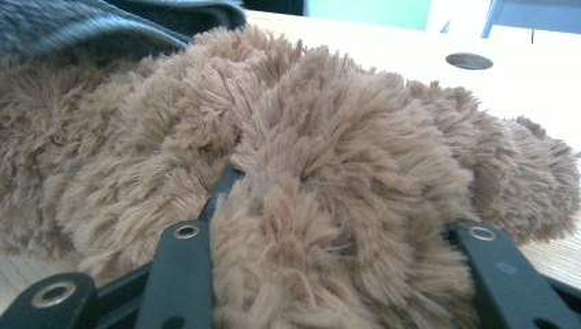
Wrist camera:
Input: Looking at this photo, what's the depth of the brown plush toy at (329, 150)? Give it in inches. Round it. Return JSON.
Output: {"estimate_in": 3}
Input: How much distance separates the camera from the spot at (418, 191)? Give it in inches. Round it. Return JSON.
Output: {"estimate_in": 3}
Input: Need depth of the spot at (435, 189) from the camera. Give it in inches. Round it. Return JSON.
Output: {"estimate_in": 3}
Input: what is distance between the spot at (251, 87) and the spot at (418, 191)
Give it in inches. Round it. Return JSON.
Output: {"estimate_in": 2}
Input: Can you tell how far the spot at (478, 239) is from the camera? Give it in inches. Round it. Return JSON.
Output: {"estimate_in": 3}
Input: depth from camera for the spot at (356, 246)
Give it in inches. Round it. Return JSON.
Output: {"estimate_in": 3}
